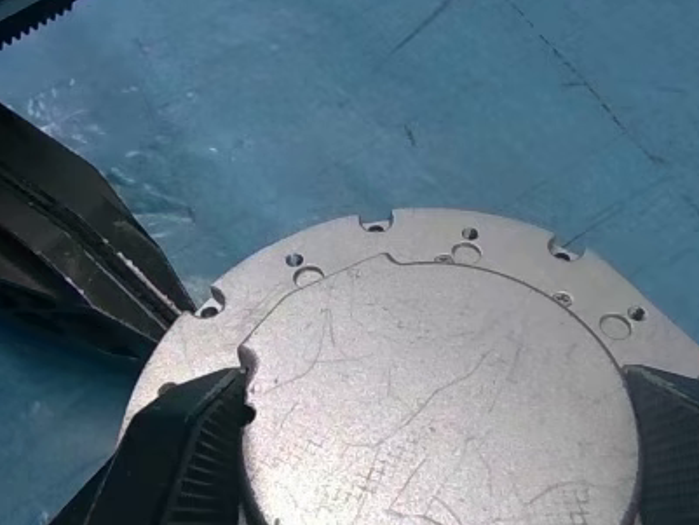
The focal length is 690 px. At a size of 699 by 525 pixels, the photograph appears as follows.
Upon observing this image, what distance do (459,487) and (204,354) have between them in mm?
44

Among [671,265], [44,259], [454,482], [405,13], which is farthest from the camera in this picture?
[405,13]

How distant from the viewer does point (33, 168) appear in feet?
0.458

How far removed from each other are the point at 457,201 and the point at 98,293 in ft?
0.305

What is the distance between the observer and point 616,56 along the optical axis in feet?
0.679

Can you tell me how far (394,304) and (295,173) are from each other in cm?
8.6

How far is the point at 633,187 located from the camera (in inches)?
7.07

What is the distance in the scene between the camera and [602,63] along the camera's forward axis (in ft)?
0.674

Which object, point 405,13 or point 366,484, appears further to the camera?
point 405,13

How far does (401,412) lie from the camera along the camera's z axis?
9.4cm

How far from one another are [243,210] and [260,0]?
8.5cm

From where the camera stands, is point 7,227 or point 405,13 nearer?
point 7,227

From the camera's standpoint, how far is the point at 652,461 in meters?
0.087

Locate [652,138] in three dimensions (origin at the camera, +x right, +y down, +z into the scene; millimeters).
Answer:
(83, -33, 189)

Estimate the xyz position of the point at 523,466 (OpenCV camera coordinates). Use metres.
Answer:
(0.023, 0.027, 0.088)

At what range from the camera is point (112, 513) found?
0.213 feet

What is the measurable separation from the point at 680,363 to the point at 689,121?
0.370 feet

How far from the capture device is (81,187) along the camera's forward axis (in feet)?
0.459

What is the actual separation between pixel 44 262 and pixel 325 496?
74 millimetres

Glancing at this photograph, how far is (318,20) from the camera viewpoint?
220 millimetres

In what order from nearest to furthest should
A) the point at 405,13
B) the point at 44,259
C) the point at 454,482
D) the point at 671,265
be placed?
1. the point at 454,482
2. the point at 44,259
3. the point at 671,265
4. the point at 405,13

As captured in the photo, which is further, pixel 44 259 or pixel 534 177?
pixel 534 177

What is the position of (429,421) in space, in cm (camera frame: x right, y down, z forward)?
(1.1, 2.2, 9.3)
